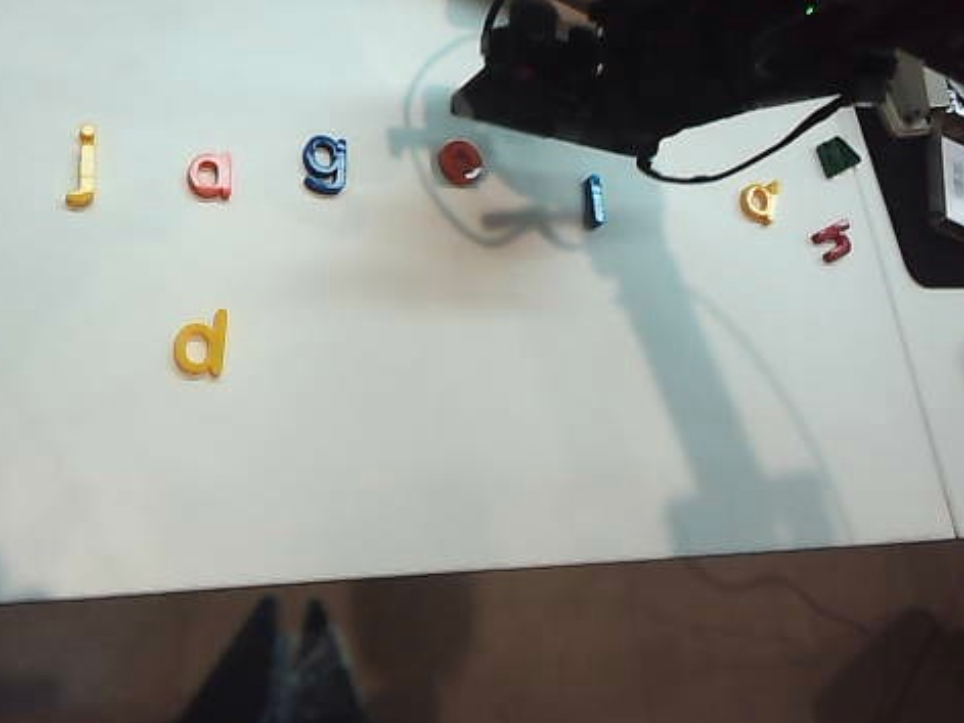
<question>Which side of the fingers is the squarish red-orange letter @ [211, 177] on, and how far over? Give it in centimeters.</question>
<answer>Left 7.9 centimeters</answer>
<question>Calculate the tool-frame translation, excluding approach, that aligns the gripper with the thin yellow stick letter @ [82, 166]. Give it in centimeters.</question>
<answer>Left 13.5 centimeters, down 9.6 centimeters</answer>
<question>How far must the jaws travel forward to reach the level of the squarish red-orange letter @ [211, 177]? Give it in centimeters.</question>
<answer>36.3 centimeters</answer>
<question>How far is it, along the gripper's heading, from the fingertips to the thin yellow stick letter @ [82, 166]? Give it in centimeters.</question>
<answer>34.4 centimeters</answer>
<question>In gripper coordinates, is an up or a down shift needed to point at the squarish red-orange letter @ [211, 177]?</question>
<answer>Down</answer>
